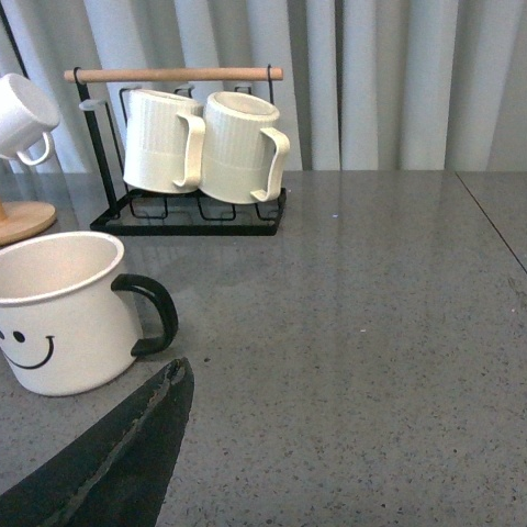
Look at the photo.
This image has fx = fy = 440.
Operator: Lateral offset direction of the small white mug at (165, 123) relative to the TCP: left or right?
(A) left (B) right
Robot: (A) left
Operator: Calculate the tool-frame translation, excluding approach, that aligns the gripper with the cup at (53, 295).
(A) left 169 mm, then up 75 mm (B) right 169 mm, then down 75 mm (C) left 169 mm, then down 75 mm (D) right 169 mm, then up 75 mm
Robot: (C) left 169 mm, then down 75 mm
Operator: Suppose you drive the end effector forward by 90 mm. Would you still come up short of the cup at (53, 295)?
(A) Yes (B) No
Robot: (A) Yes
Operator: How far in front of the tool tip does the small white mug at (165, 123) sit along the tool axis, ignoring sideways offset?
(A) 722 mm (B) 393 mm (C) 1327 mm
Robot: (B) 393 mm
